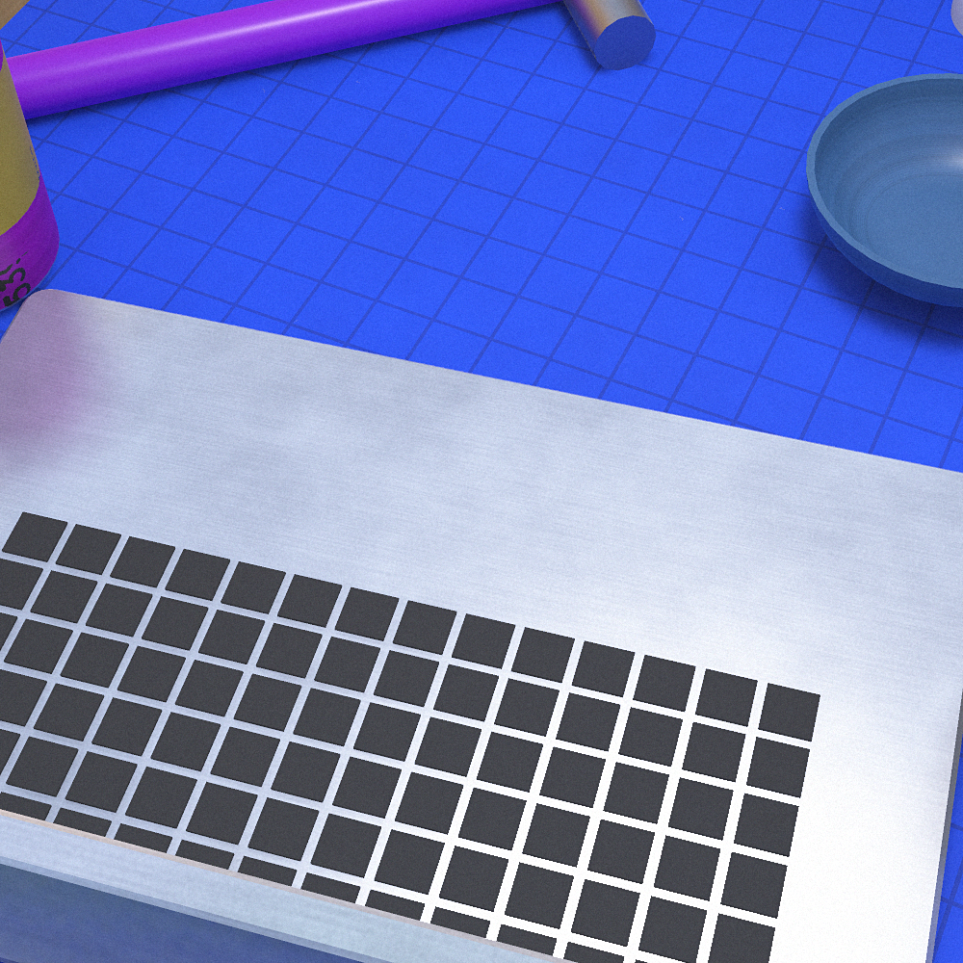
The laptop at (453,665) sits 522 millimeters from the camera.
Pixel (130,87) sits 693 millimeters from the camera.
Pixel (256,437) sits 580 millimeters from the camera.
Pixel (217,544) sits 553 millimeters from the camera.
Pixel (596,657) sits 523 millimeters from the camera.
Pixel (531,579) sits 542 millimeters from the camera.
Taking depth into account, the laptop at (453,665) and pixel (256,437) are 114 millimeters apart.
Looking through the camera, pixel (745,358) is about 612 millimeters away.
